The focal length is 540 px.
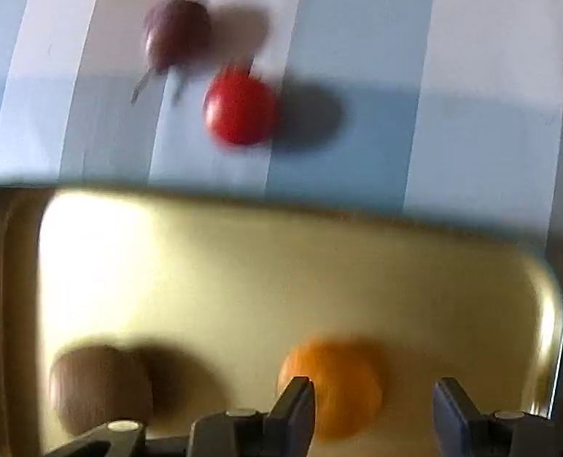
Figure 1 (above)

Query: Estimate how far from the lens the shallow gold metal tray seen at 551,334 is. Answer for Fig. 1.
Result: 7.7 inches
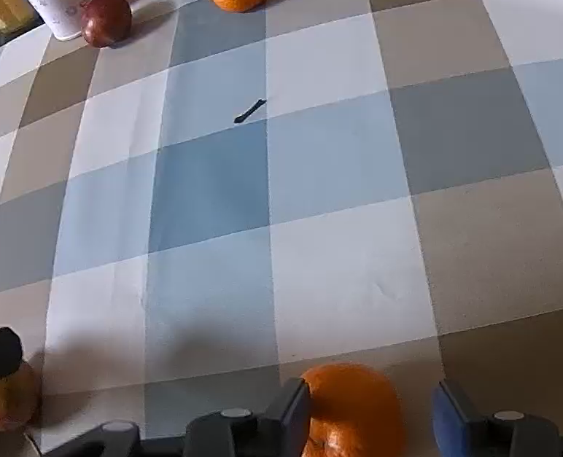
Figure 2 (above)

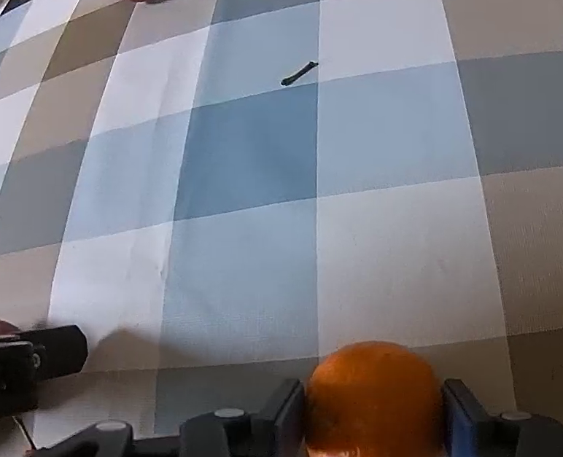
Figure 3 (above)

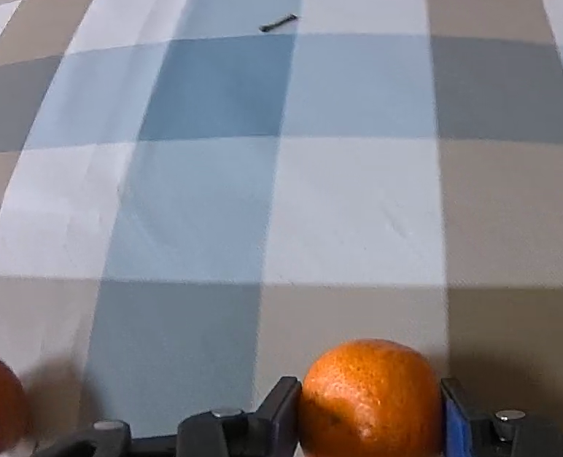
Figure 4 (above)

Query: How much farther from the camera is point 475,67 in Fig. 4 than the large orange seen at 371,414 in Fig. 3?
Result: 4.3 inches
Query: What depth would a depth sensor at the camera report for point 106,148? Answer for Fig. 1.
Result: 11.3 inches
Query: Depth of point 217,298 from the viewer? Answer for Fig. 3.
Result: 8.2 inches
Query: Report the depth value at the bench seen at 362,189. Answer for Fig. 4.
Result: 8.1 inches
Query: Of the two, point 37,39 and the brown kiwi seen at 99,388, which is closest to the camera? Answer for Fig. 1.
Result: the brown kiwi seen at 99,388
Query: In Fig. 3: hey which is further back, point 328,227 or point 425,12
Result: point 425,12
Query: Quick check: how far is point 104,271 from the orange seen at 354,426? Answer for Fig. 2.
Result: 6.4 inches
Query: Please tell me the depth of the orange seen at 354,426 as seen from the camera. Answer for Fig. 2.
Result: 6.2 inches
